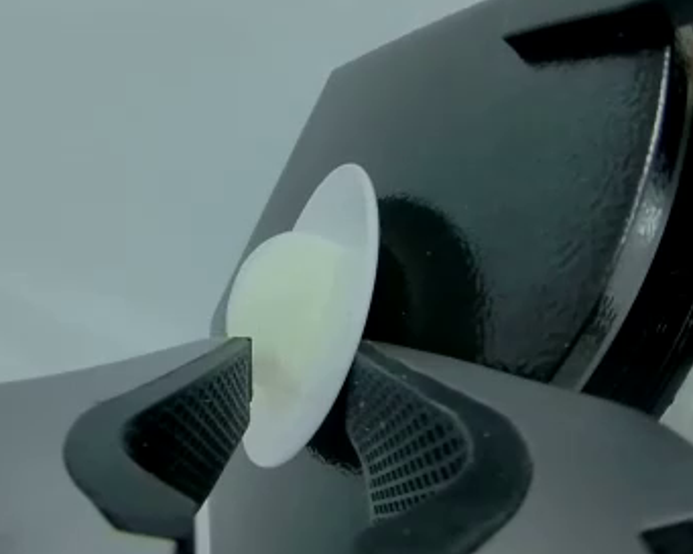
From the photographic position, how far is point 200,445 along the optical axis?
3.64 inches

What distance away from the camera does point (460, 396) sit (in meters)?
0.082

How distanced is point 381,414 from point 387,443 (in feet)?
0.036

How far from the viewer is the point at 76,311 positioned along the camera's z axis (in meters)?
0.410

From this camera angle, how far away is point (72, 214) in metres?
0.339

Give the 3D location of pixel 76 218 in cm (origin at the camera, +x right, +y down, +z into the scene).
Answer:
(-39.7, -6.6, 34.4)

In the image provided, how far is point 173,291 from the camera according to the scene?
1.448 feet

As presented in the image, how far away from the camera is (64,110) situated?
267mm

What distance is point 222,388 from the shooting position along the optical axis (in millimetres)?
101

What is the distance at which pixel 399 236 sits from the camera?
0.148m

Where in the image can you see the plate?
(301, 301)

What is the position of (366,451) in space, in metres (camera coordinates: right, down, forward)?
(0.009, 0.068, 0.119)

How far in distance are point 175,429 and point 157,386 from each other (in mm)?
14
